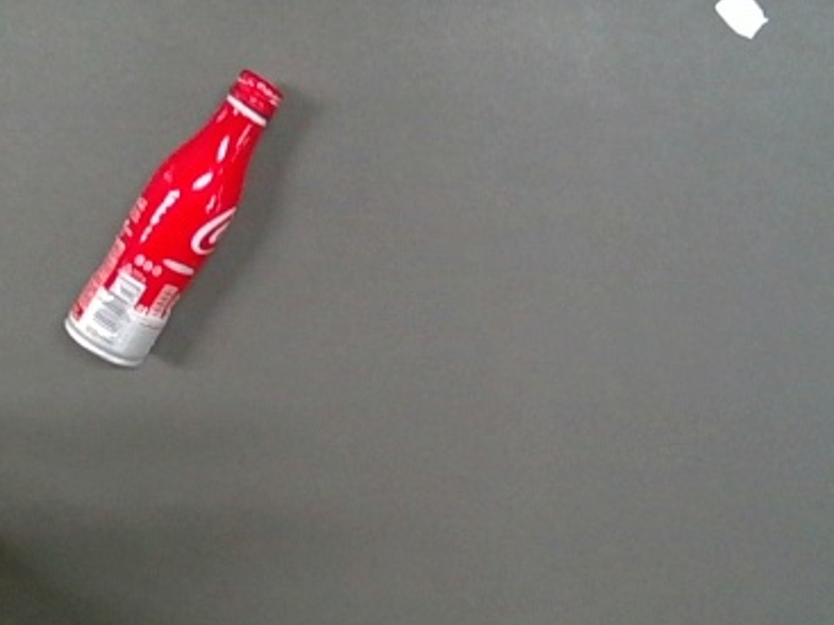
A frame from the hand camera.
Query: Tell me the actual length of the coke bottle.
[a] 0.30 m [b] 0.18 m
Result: b
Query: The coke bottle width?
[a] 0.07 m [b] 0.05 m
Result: b
